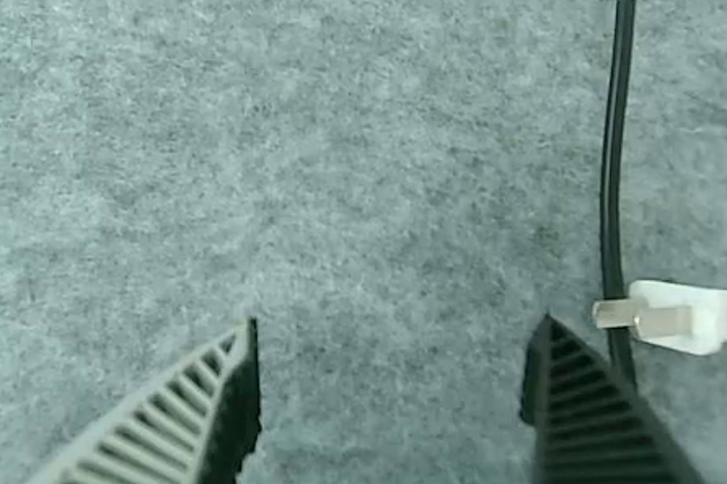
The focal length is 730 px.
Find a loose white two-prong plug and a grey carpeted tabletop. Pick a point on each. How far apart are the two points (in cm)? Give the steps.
Loose white two-prong plug: pixel (695, 318), depth ≈ 16.6 cm
Grey carpeted tabletop: pixel (224, 66), depth ≈ 20.6 cm
Difference in the image plane ≈ 13.0 cm
Depth difference = 20.6 - 16.6 = 4.0 cm
Straight-line distance = √(difference in the image plane² + depth difference²) = √(13.0² + 4.0²) = 13.6 cm
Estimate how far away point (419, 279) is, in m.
0.183
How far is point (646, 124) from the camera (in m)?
0.212
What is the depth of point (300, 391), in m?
0.168
